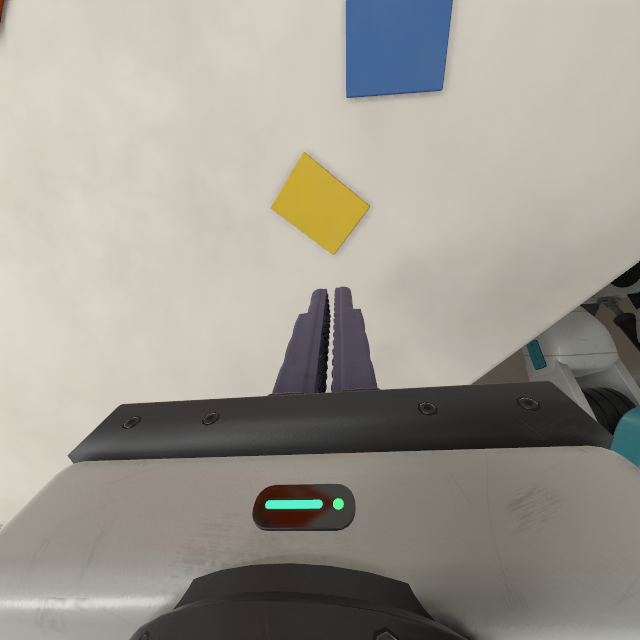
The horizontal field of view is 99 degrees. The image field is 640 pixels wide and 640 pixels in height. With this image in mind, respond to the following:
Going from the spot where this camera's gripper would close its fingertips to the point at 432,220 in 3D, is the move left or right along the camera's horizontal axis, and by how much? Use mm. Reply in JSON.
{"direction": "right", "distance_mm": 102}

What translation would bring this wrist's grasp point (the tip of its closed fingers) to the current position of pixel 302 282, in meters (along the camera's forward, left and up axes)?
(0.097, 0.030, 0.029)

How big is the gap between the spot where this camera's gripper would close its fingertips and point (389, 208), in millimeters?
128

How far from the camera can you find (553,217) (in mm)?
261

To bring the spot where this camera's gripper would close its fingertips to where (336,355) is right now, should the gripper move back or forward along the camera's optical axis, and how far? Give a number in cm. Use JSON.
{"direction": "back", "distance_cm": 9.0}

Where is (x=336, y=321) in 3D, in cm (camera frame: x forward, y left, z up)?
(14.8, -0.9, -0.1)

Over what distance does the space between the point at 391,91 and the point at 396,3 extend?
0.053 m

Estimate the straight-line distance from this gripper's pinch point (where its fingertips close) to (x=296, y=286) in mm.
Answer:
108

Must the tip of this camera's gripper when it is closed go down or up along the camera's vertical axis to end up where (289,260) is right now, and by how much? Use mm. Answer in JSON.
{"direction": "up", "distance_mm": 52}

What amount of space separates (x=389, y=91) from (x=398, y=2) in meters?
0.053

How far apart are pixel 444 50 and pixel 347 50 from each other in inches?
3.01

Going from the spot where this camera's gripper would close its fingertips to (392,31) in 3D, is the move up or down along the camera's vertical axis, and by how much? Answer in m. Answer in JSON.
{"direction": "up", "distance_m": 0.212}

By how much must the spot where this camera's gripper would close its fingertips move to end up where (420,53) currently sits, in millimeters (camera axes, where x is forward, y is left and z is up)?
(7, -70, 199)

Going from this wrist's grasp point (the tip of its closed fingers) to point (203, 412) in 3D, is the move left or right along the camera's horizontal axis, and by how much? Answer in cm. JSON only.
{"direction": "left", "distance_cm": 4.4}

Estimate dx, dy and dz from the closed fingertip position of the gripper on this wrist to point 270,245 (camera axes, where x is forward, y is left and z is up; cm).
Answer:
(8.1, 6.3, 6.6)

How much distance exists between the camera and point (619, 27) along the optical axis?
0.668ft

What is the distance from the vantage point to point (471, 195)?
0.257 m

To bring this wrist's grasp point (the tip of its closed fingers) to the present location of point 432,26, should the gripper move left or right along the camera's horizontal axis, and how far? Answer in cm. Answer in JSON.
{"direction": "right", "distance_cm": 7.7}

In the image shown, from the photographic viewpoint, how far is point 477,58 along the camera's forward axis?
21.6cm

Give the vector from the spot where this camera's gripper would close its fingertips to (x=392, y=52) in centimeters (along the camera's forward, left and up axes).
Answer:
(0.8, -4.8, 20.0)
